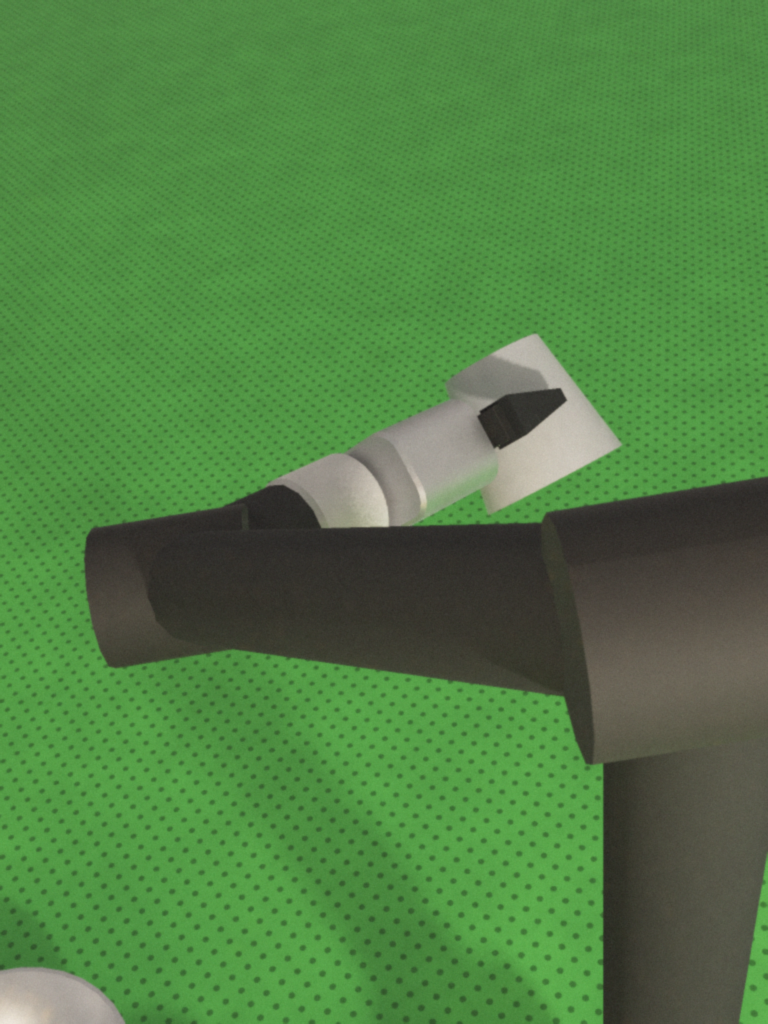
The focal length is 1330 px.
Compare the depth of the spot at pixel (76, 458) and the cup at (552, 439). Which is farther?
spot at pixel (76, 458)

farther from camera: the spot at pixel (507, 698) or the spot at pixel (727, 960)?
spot at pixel (507, 698)

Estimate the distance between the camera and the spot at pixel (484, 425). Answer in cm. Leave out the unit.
69.0

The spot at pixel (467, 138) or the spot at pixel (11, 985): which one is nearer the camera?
spot at pixel (11, 985)

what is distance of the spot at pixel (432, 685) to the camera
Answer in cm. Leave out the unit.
112.5

